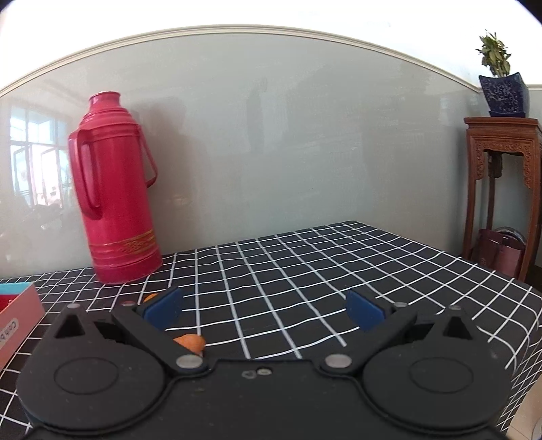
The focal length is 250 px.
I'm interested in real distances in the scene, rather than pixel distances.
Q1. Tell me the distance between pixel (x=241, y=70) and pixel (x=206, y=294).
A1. 19.9 in

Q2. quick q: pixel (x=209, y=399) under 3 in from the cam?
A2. Yes

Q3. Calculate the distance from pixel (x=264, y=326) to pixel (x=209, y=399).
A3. 9.4 in

